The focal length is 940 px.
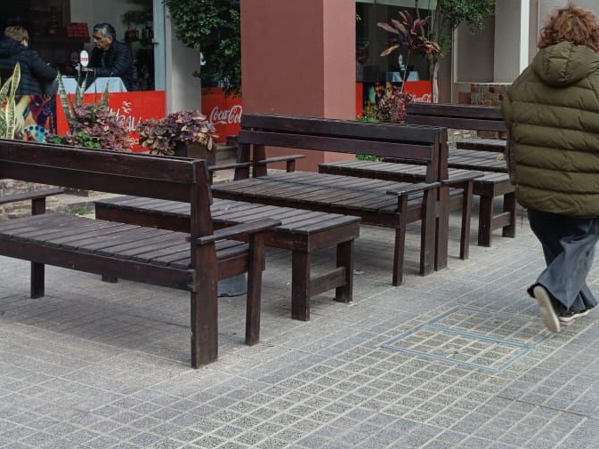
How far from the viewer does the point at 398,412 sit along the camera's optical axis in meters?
4.35

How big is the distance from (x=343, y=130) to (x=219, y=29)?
486 centimetres

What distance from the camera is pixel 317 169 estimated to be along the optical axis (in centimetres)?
978

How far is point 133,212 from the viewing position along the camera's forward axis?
643cm

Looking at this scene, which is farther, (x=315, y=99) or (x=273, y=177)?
(x=315, y=99)

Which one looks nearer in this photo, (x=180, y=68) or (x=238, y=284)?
(x=238, y=284)

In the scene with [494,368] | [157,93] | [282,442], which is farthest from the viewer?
[157,93]

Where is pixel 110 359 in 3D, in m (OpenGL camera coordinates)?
(-0.97, -0.70, -5.18)

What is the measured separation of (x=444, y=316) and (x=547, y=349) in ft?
2.74

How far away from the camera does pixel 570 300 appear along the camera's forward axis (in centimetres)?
551

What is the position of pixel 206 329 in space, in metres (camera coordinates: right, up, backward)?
(-0.46, -0.53, -4.97)

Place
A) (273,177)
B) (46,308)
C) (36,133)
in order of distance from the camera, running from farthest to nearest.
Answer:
1. (36,133)
2. (273,177)
3. (46,308)

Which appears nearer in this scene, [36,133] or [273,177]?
[273,177]

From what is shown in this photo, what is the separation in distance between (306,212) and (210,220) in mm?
1448

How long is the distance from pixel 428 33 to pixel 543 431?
12.2 meters

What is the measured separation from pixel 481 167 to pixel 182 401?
14.6 feet

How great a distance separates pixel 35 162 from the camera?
5.65 meters

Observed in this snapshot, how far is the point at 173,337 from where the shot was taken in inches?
219

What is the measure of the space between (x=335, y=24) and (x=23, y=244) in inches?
227

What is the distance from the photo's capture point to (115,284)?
22.4 ft

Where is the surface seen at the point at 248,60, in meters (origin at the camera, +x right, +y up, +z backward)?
(-0.58, 1.92, -11.04)

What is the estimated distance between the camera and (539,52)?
215 inches

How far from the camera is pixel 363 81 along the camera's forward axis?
15136 mm
